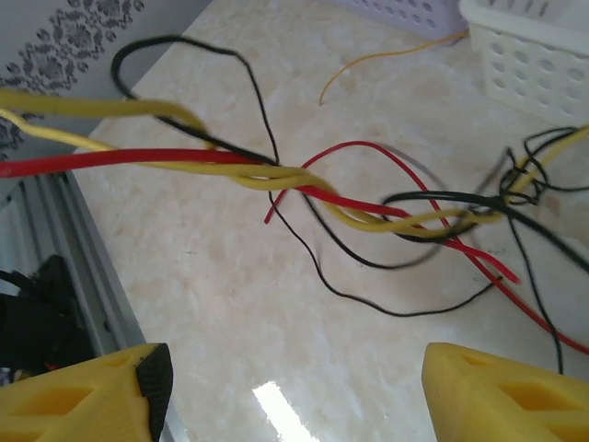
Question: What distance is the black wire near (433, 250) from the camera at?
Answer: ~9 inches

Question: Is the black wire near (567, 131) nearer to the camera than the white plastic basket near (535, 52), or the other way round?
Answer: The white plastic basket

